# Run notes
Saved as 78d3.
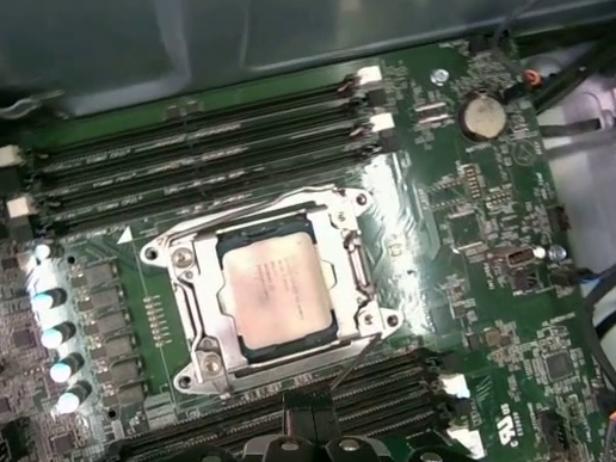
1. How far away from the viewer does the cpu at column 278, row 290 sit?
Approx. 198 mm
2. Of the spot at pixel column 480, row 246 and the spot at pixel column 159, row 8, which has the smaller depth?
The spot at pixel column 159, row 8
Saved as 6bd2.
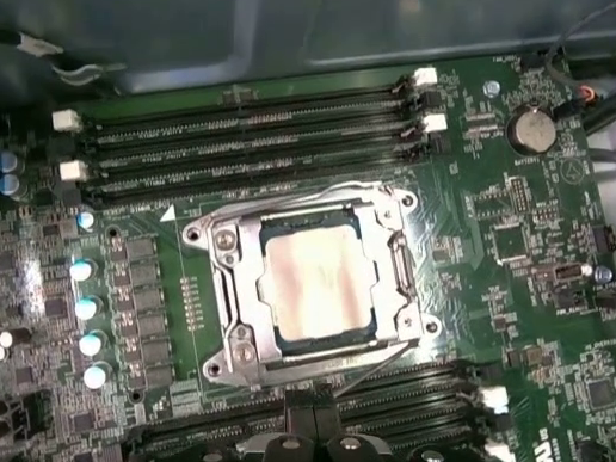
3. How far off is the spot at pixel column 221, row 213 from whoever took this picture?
Approx. 196 mm
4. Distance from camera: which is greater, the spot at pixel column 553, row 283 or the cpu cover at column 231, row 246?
The spot at pixel column 553, row 283
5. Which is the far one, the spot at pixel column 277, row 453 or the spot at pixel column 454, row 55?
The spot at pixel column 454, row 55
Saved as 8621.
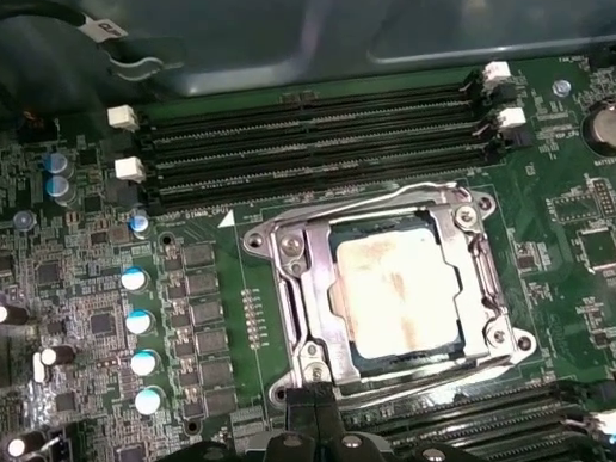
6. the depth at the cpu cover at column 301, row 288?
Approx. 172 mm
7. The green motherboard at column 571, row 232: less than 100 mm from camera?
Nope
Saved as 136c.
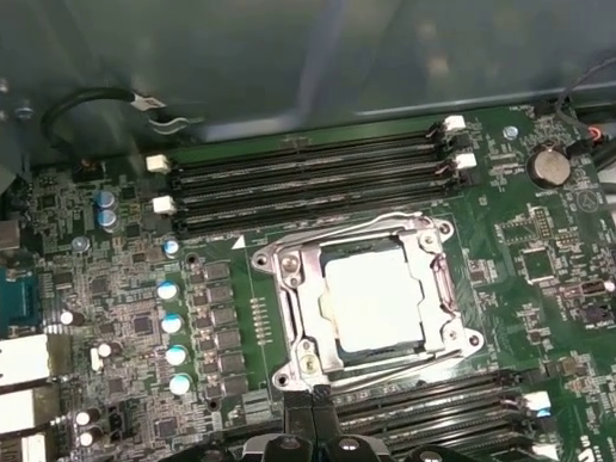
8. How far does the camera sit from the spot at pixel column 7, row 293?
Approx. 196 mm
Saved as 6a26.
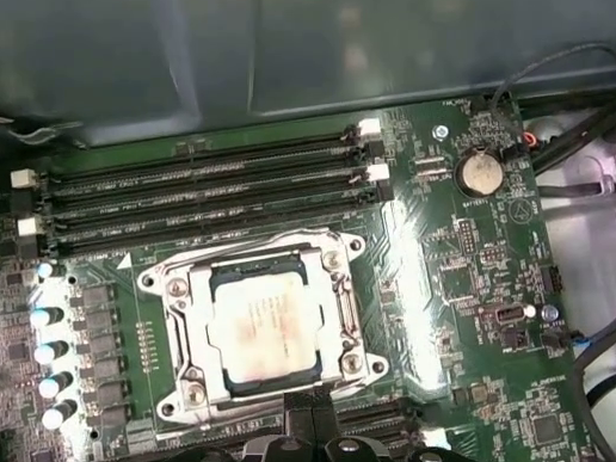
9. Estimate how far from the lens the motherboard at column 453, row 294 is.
Approx. 226 mm
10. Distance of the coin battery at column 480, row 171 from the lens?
Approx. 228 mm
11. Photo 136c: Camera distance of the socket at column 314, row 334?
Approx. 216 mm
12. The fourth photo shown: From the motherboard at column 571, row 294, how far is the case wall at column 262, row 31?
Approx. 197 mm
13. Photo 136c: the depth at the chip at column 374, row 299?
Approx. 222 mm
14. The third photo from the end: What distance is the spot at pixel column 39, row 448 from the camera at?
Approx. 145 mm
